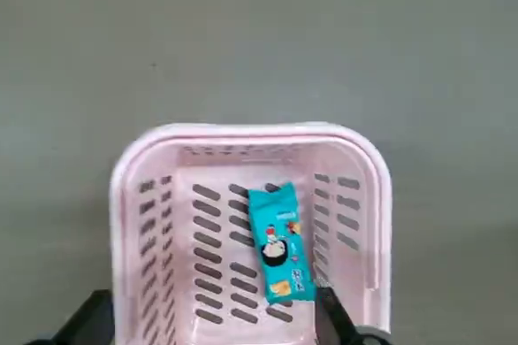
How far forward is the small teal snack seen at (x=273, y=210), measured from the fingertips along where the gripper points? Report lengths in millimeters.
approximately 210 mm
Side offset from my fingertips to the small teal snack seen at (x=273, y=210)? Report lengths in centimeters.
right by 5 cm
